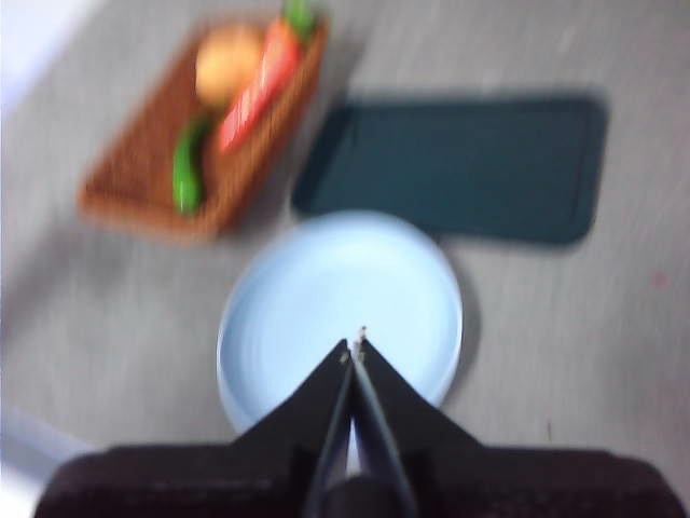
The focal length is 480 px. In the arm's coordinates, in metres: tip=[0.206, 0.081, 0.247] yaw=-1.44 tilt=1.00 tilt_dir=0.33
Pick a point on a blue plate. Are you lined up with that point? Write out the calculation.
Blue plate: pixel (335, 292)
Where the gripper would land if lowered vertically: (459, 506)
Error right in the image ≈ -0.086 m
Error up in the image ≈ 0.167 m
Image right, in the arm's axes = (cos(yaw), sin(yaw)) = (cos(-1.44), sin(-1.44)) = (0.130, -0.991)
Image up, in the arm's axes = (-sin(yaw), cos(yaw)) = (0.991, 0.130)
Move = error right × image right + error up × image up = -0.086 × (0.130, -0.991) + 0.167 × (0.991, 0.130) = (0.154, 0.107) m
New position = tip + move = (0.206, 0.081) + (0.154, 0.107) = (0.360, 0.188) m
Distance to move = √(0.154² + 0.107²) = 0.188 m
Lined up (within 0.02 m)? 0.188 ≥ 0.02, so no
